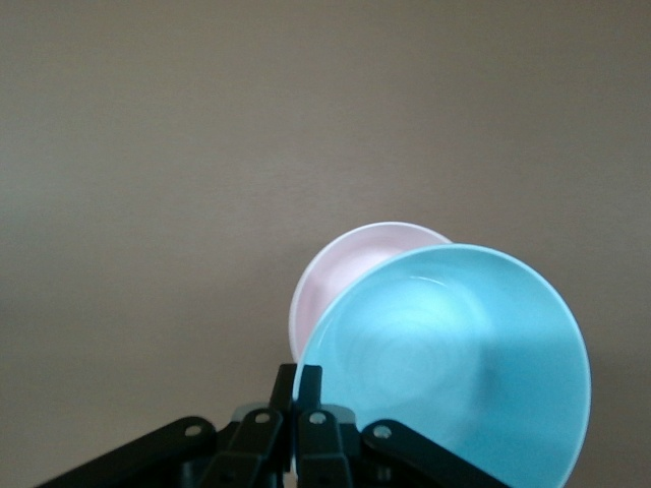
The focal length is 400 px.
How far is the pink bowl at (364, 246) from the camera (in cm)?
27.3
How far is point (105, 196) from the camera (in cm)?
32.0
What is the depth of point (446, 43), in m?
0.30
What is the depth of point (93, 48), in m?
0.33
